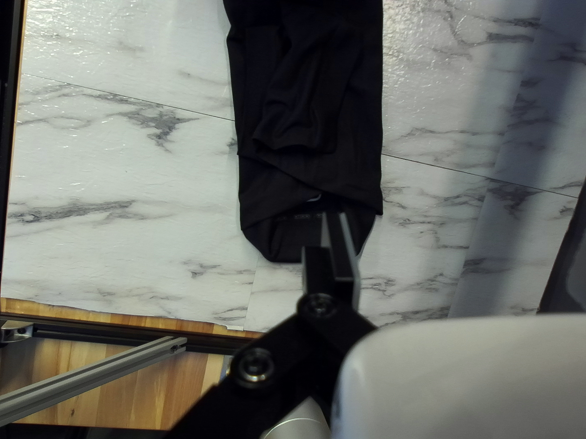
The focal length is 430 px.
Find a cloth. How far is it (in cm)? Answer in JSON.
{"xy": [304, 43], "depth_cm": 47.8}
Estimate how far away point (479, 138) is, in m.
0.596
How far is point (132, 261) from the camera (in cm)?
54.7
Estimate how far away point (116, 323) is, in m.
0.564
